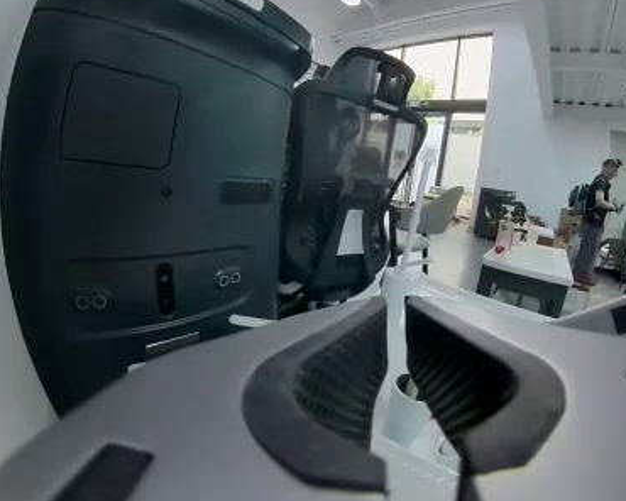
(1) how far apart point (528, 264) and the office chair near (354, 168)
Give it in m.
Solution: 0.89 meters
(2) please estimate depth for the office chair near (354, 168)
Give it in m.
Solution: 0.80 meters
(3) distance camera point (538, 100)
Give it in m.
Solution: 2.68 meters
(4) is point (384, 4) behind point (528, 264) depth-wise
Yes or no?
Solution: Yes
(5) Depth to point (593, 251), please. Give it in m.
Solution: 2.28 meters
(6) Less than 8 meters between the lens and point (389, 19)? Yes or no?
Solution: Yes
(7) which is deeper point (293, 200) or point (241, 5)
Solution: Point (293, 200)
